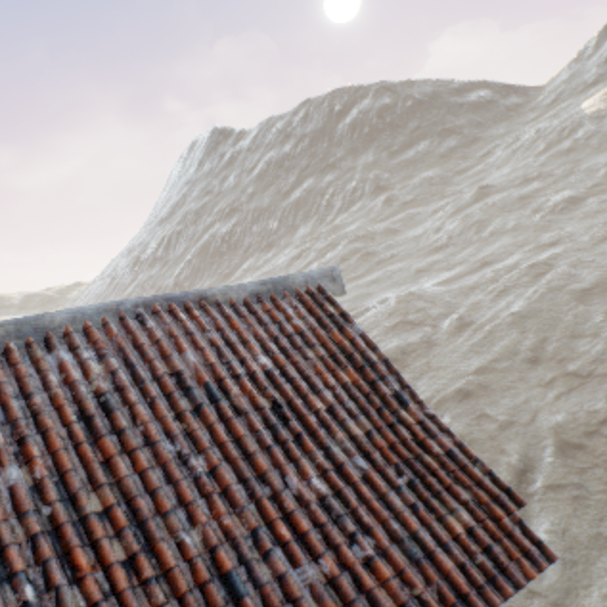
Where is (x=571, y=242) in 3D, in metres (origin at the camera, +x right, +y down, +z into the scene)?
(18.87, -4.32, 49.19)

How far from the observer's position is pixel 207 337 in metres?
6.27

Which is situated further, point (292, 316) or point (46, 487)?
point (292, 316)

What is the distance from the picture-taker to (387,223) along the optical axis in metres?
76.9

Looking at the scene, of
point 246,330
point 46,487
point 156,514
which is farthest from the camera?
point 246,330

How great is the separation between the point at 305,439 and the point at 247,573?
1.53 meters

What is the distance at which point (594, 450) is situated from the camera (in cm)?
2873

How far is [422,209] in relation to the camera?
78.6m

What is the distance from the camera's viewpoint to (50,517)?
4.15 metres

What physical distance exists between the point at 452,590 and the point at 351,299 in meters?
51.3

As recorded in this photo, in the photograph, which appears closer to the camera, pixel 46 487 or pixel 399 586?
pixel 46 487

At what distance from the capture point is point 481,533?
5950 mm

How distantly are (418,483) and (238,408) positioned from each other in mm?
1859

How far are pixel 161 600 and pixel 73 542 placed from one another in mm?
731

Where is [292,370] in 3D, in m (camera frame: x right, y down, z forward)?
(-0.17, 0.73, 6.56)

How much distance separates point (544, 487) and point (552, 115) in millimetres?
71647

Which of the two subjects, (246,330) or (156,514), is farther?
(246,330)

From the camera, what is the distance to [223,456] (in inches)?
209

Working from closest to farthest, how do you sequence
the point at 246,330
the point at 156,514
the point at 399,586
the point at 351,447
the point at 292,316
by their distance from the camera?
the point at 156,514 < the point at 399,586 < the point at 351,447 < the point at 246,330 < the point at 292,316

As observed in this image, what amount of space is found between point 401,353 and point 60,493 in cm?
3751

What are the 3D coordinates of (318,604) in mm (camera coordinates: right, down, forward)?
(80, 2277, 4662)

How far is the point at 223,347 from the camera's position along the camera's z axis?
6248mm

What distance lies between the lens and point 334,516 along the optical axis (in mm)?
5350
